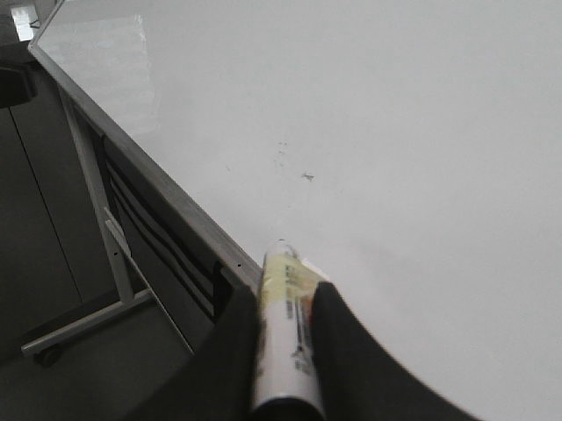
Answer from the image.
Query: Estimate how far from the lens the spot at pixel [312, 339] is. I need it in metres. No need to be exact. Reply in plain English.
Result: The distance from the camera to the spot at pixel [312, 339] is 0.10 m.
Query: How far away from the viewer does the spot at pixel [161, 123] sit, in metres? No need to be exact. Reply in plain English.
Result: The image puts the spot at pixel [161, 123] at a depth of 0.47 m.
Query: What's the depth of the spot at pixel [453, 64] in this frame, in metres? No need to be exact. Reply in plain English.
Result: The image puts the spot at pixel [453, 64] at a depth of 0.30 m.
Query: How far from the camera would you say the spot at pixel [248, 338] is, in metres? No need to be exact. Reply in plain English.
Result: From where the picture was taken, the spot at pixel [248, 338] is about 0.09 m away.
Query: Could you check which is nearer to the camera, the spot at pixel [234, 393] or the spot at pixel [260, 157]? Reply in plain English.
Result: Between the spot at pixel [234, 393] and the spot at pixel [260, 157], the one closer to the camera is the spot at pixel [234, 393].
